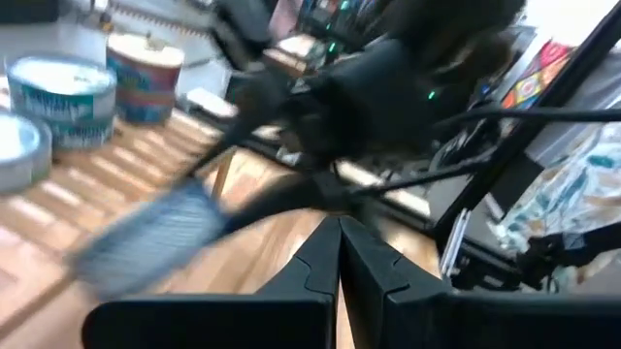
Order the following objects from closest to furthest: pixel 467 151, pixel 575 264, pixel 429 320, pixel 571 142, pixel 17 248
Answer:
pixel 429 320
pixel 17 248
pixel 575 264
pixel 467 151
pixel 571 142

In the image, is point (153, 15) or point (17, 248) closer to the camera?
point (17, 248)

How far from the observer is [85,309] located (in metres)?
0.213

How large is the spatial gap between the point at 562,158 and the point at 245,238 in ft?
10.891

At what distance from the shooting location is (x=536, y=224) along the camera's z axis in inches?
109.04

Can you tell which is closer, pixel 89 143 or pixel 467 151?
pixel 89 143

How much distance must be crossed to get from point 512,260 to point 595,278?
2348mm

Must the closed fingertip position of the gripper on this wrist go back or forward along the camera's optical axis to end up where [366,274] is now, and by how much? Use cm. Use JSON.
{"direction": "back", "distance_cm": 3.8}

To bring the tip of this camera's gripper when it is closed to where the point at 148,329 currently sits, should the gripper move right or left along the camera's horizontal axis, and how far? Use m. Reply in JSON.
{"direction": "left", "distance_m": 0.029}

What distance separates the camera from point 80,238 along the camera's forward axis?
0.799ft

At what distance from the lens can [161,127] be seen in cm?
41.0

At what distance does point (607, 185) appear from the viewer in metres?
2.256

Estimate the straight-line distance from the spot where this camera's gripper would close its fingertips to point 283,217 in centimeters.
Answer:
52.8

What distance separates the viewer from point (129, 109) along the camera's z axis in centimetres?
38.2

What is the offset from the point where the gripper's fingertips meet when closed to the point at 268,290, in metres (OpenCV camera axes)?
(-0.018, 0.002, -0.050)

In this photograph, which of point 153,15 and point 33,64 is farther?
point 153,15

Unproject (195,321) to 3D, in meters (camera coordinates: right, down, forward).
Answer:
(-0.013, 0.016, 0.035)

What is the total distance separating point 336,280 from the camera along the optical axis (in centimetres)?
6.5

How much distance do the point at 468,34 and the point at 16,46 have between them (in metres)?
3.487

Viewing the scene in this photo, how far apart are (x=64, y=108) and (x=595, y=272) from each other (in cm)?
326.5

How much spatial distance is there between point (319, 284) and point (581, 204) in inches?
123.39

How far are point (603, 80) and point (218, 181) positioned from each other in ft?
12.057

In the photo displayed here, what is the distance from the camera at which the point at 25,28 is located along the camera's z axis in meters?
2.751

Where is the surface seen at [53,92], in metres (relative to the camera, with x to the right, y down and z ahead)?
(-0.230, -0.075, 0.277)

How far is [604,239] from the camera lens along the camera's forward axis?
2.282ft

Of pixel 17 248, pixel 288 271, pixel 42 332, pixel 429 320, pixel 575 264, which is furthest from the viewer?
pixel 575 264

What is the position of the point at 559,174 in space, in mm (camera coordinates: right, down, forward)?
(2201, -21, 2772)
